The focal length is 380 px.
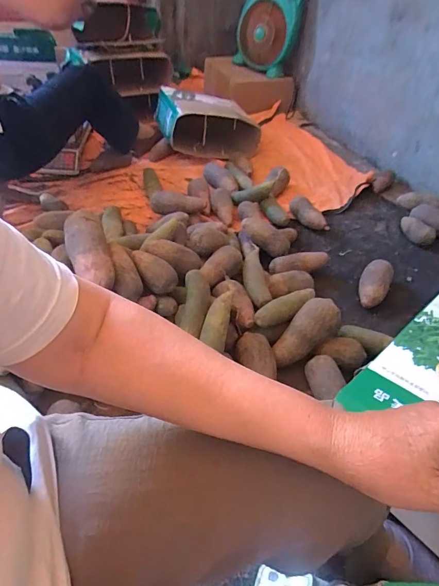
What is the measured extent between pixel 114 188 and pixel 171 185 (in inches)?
7.75

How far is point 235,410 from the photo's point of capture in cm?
26.5

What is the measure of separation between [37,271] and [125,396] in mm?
115

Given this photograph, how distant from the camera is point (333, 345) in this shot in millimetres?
842

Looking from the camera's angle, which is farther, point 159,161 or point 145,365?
point 159,161

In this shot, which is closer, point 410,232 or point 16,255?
point 16,255

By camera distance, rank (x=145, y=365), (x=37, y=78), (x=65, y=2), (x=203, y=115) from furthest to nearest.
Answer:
(x=203, y=115) → (x=37, y=78) → (x=65, y=2) → (x=145, y=365)

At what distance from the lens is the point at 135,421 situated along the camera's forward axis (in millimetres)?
372

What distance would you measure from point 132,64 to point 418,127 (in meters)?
0.987

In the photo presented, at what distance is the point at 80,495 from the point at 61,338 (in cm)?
14.2

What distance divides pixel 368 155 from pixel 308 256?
26.82 inches

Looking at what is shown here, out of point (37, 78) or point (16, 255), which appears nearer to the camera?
point (16, 255)

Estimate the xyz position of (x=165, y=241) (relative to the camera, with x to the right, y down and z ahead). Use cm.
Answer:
(-12.4, -11.8, 86.8)

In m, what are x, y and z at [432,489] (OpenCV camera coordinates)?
(0.126, 0.116, 0.222)

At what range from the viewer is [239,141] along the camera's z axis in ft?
4.696

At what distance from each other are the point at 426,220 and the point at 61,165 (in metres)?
1.201

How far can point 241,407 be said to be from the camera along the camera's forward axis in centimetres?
26.3

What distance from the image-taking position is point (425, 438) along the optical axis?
0.232 metres

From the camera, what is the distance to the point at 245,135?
1395 mm

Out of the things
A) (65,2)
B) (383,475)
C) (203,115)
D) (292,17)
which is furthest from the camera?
(292,17)

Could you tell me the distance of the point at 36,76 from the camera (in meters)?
1.048

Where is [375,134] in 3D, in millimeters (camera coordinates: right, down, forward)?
(564, -572, 1356)

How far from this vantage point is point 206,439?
1.022 feet
